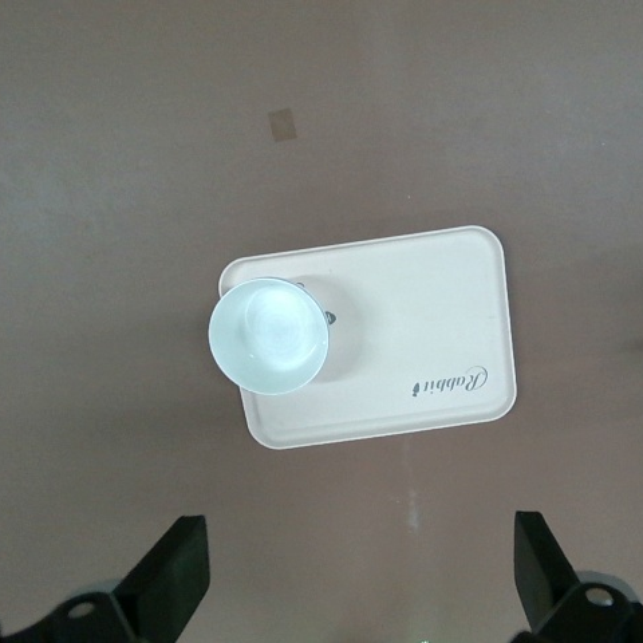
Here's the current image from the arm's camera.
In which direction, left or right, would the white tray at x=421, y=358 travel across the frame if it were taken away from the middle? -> right
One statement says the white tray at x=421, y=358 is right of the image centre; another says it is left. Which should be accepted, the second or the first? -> the first
